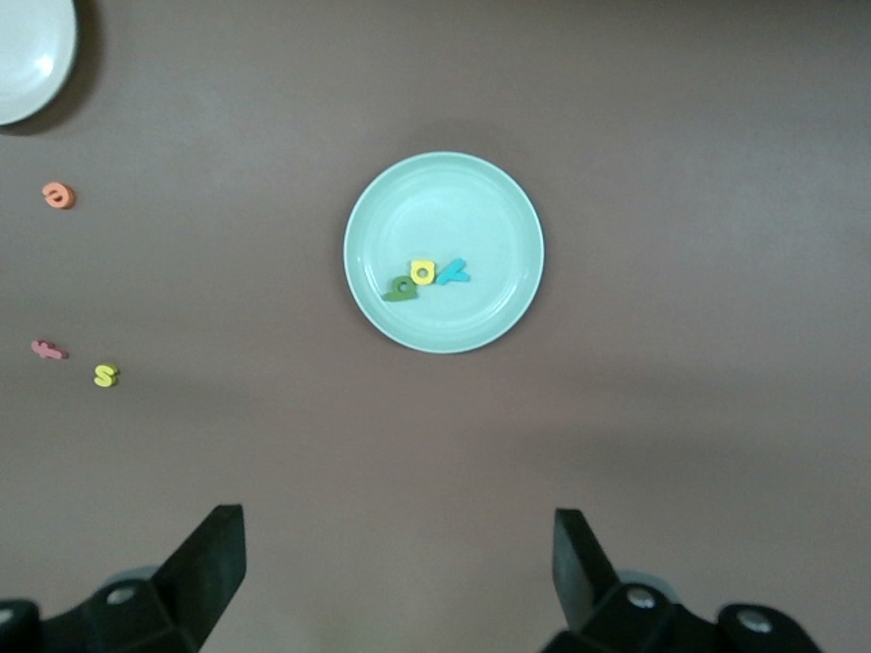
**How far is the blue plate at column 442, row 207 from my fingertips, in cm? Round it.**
approx. 41 centimeters

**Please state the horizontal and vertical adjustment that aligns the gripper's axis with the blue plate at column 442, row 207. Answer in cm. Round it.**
2 centimeters to the right and 14 centimeters up

